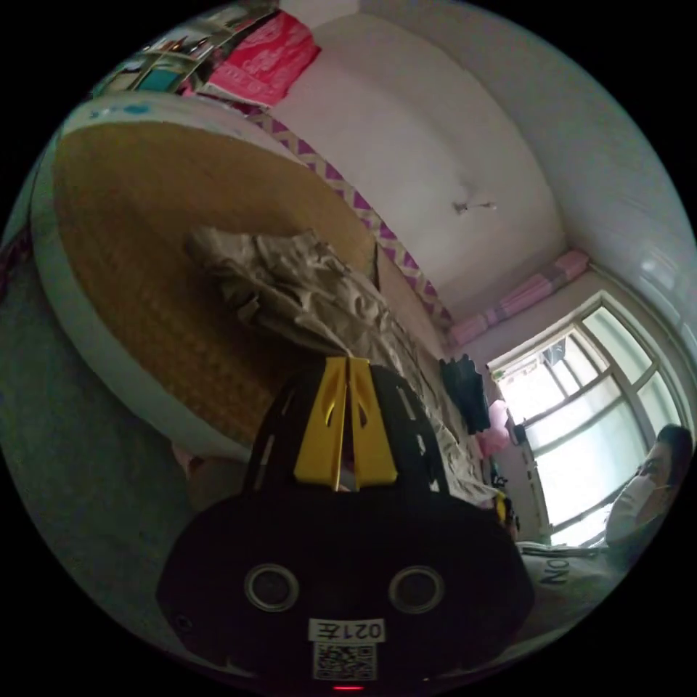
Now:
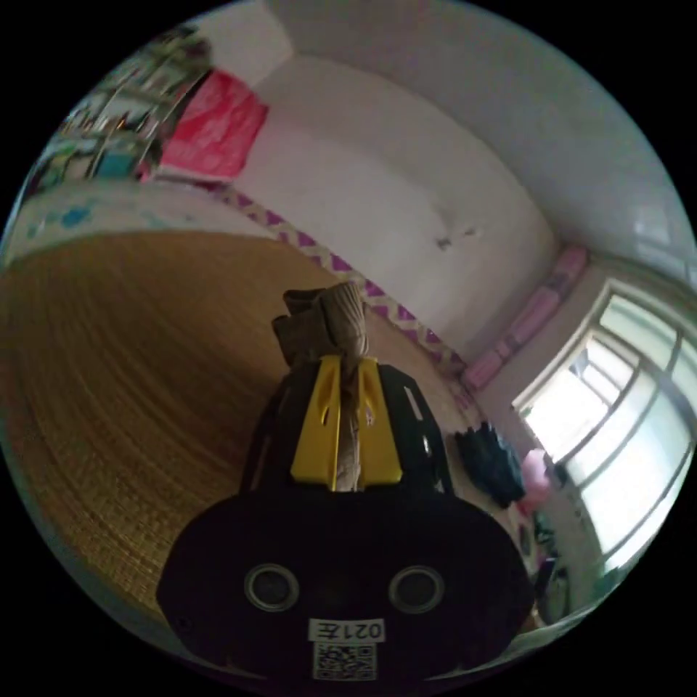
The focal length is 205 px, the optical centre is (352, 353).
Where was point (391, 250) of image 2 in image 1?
[411, 201]
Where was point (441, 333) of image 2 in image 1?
[439, 288]
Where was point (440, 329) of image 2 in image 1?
[438, 283]
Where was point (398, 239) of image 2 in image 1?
[419, 193]
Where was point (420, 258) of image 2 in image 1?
[435, 215]
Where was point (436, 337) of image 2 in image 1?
[433, 290]
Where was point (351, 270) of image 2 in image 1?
[370, 209]
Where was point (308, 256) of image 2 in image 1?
[332, 189]
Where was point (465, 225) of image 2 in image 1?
[483, 197]
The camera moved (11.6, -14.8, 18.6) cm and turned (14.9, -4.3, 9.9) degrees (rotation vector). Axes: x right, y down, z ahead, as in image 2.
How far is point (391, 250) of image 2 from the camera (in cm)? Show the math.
Match in image 1: (411, 201)
Lens distortion: too large to triangulate
Depth by eye: about 176.8 cm
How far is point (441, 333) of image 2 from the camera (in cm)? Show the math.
Match in image 1: (439, 288)
Lens distortion: too large to triangulate
Depth by eye: about 213.3 cm
